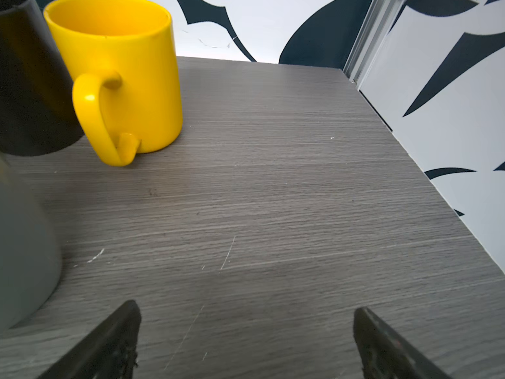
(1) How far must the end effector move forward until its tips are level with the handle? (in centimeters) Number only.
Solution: 9.6
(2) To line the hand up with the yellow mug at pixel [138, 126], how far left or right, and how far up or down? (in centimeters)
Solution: left by 9.1, up by 5.1
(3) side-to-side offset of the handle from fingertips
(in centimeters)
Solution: left by 9.4
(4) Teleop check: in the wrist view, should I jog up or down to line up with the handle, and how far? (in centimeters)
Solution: up by 3.7
